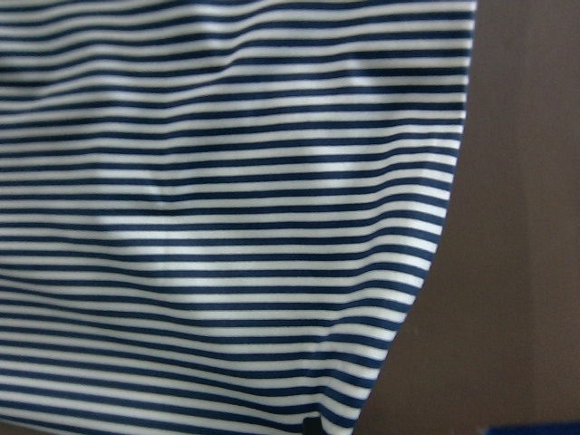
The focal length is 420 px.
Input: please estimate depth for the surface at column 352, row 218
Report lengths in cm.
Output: 19.3 centimetres
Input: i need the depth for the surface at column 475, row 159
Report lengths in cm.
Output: 18.2 centimetres
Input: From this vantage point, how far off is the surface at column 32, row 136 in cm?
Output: 20.7 centimetres
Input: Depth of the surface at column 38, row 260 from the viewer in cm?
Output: 20.2 centimetres
